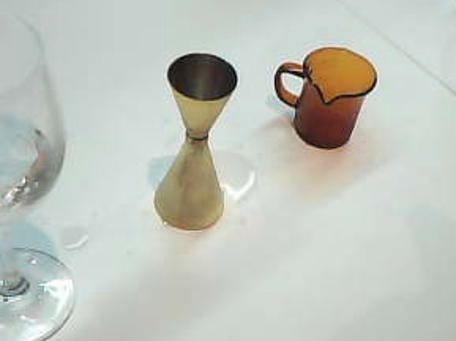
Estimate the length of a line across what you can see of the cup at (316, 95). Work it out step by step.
Actual size ~ 7.5 cm
Endpoints: (298, 133), (340, 48)
Size in pixels = sqrt((340 - 298)**2 + (133 - 48)**2) = 95 px
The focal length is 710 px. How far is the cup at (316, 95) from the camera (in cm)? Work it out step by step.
Depth = focal length * actual size / size in pixels = 710 * 7.5 / 95 = 56.1 cm
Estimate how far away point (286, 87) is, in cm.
62.8
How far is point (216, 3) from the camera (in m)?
0.688
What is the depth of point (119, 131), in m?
0.567
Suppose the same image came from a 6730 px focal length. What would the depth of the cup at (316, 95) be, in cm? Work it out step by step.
Depth = focal length * actual size / size in pixels = 6730 * 7.5 / 95 = 531.3 cm
